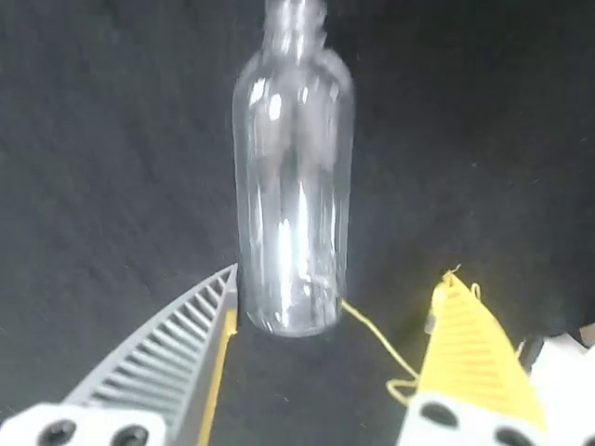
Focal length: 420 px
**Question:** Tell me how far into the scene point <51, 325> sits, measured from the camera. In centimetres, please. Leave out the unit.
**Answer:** 22.5

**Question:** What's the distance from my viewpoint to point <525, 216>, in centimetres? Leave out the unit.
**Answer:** 17.3

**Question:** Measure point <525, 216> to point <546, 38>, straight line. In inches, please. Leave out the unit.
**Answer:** 2.6

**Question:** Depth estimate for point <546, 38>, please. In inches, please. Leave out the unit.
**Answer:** 5.9

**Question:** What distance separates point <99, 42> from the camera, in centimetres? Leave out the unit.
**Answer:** 16.7

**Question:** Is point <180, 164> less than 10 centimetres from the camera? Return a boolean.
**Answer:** false

